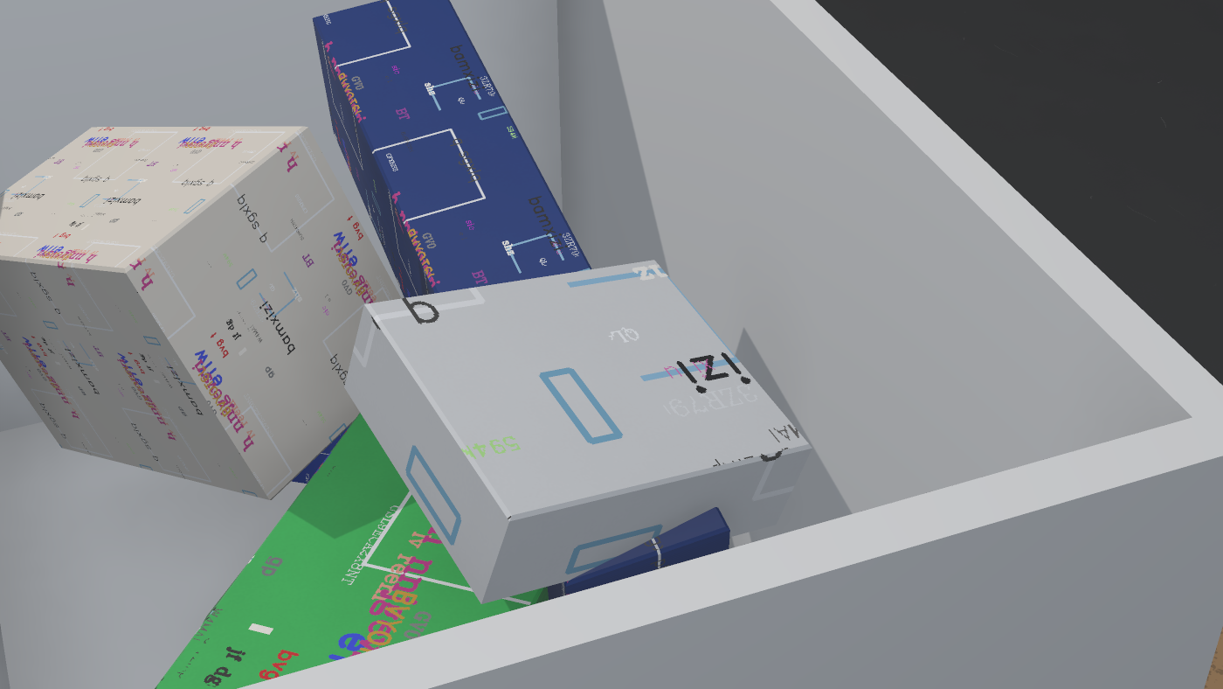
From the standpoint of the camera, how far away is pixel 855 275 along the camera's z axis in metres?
0.46

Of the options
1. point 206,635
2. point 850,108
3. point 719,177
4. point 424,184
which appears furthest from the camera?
point 719,177

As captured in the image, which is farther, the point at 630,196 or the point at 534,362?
the point at 630,196

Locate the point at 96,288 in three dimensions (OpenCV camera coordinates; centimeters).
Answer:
(-12.8, -1.4, 43.5)

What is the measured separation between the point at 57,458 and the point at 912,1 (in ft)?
1.72

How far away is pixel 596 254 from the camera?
669 mm

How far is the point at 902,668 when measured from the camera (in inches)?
12.68

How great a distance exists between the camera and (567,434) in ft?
1.26

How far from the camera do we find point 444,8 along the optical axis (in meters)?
0.52

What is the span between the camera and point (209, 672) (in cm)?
38.2

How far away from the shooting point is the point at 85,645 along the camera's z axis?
57.6 cm

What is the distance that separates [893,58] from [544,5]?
12.03 inches

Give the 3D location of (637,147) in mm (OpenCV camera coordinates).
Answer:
(9, -67, 595)

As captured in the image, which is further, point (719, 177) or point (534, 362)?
point (719, 177)

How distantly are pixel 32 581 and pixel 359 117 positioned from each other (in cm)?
22.3

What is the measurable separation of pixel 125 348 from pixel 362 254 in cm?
6.6

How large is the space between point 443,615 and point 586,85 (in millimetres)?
281

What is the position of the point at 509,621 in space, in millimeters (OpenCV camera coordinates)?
(-17, 46, 289)

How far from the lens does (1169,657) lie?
0.35 metres

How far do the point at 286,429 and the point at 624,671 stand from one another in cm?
18.6

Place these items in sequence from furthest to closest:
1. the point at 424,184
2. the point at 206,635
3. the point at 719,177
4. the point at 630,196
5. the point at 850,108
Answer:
the point at 630,196 > the point at 719,177 > the point at 424,184 > the point at 850,108 > the point at 206,635

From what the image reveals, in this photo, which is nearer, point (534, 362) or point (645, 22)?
point (534, 362)

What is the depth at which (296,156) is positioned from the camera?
1.476 ft
